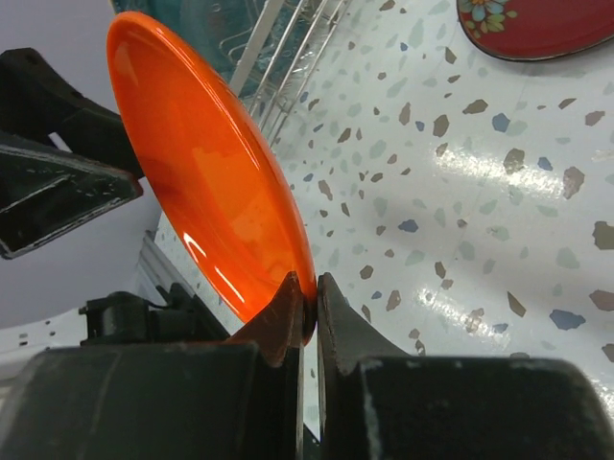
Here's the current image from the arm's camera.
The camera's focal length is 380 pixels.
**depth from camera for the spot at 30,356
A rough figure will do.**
0.43 m.

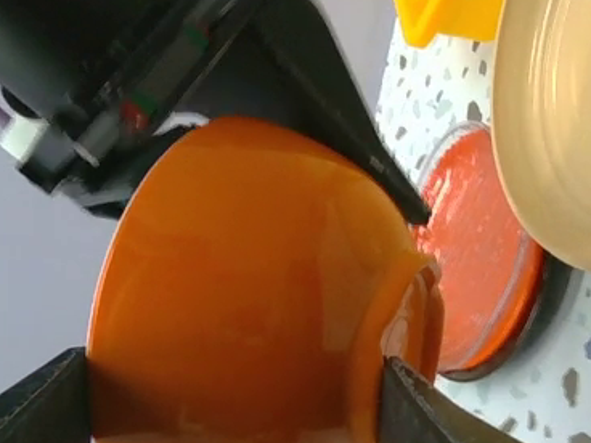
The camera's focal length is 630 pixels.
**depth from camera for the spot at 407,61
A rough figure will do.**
0.59 m.

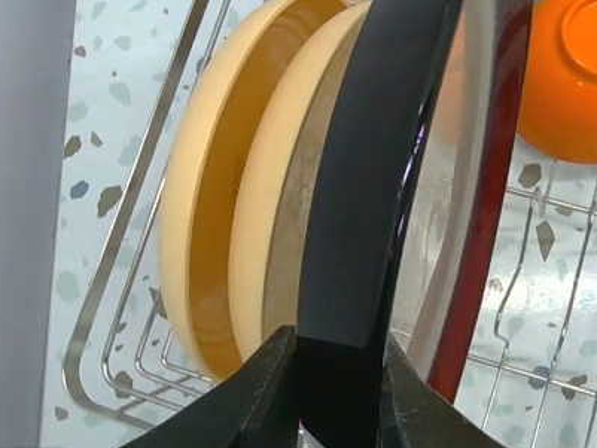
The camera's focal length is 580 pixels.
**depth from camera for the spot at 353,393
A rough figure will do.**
0.11 m.

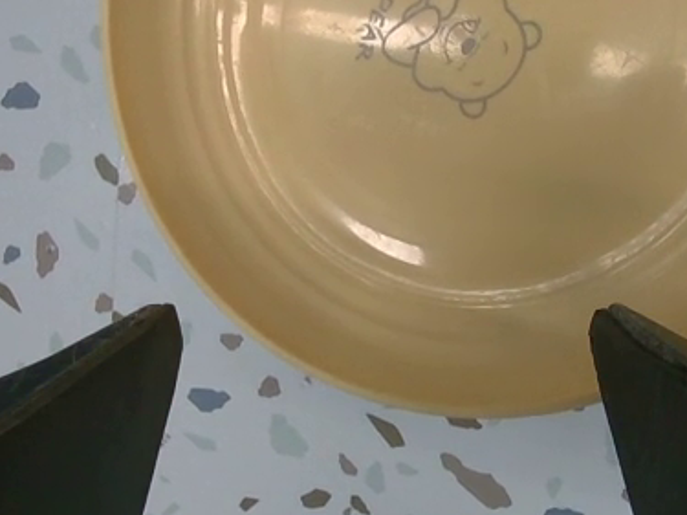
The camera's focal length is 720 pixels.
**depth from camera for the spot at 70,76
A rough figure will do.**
0.29 m.

